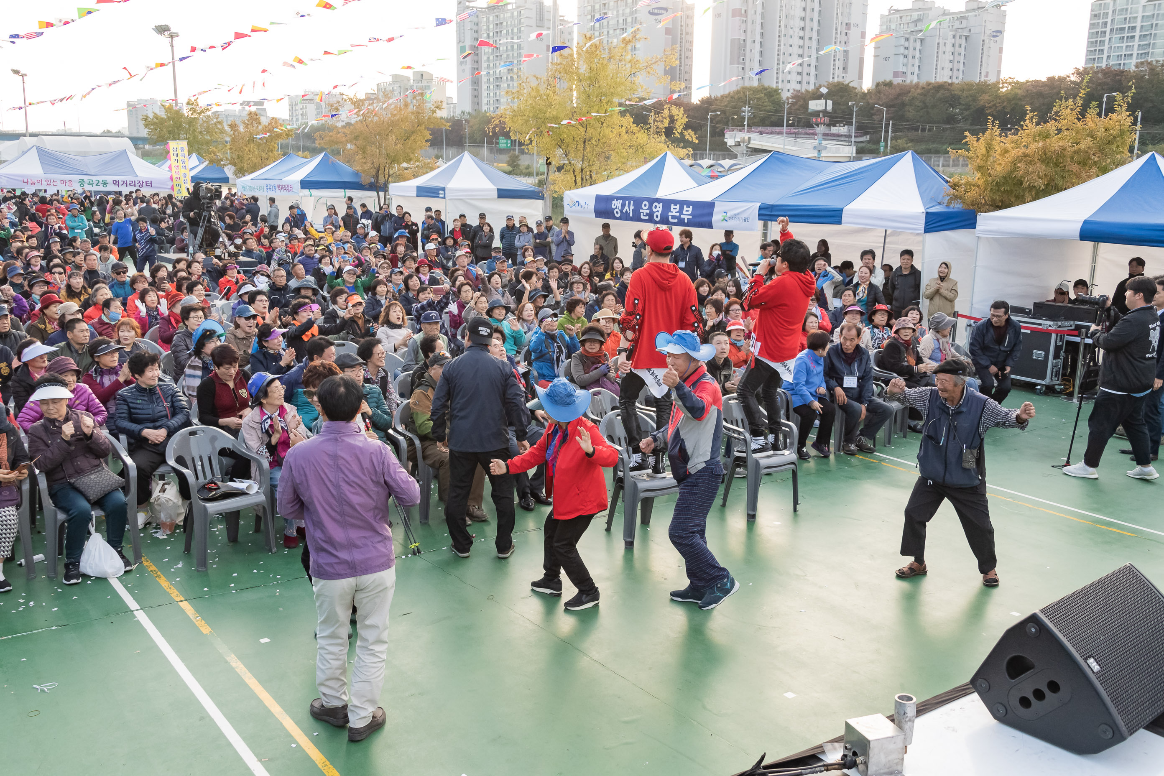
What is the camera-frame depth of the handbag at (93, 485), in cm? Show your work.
Edges: (86, 499), (123, 478)
Real span across the line of sight ≈ 27.5 cm
Span in pixels = √((123 - 86)² + (499 - 478)²) = 43 px
Focal length ≈ 870 px
Depth = focal length · real span / span in pixels = 870 · 27.5 / 43 = 556.4 cm
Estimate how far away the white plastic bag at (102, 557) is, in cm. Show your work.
Edges: (97, 532), (97, 577)
Real span across the line of sight ≈ 29.1 cm
Span in pixels = 577 - 532 = 45 px
Depth = focal length · real span / span in pixels = 870 · 29.1 / 45 = 562.6 cm
